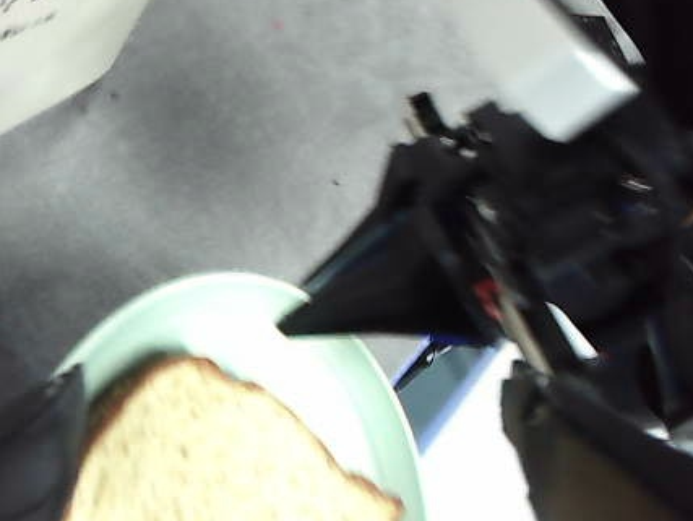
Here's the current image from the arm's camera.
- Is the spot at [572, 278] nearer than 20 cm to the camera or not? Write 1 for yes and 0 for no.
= 0
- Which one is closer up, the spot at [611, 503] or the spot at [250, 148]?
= spot at [611, 503]
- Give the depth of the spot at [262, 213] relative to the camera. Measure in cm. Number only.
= 47.7
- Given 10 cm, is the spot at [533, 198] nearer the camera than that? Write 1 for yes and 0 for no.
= 0
